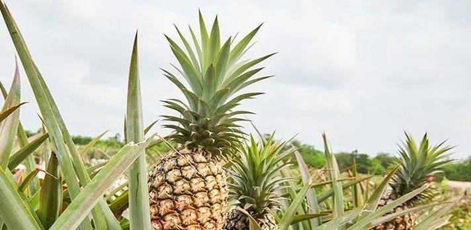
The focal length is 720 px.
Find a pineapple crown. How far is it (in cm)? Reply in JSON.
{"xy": [212, 89], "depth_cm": 106.4}
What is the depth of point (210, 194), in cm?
102.0
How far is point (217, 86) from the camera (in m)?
1.072
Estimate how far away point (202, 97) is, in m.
1.073
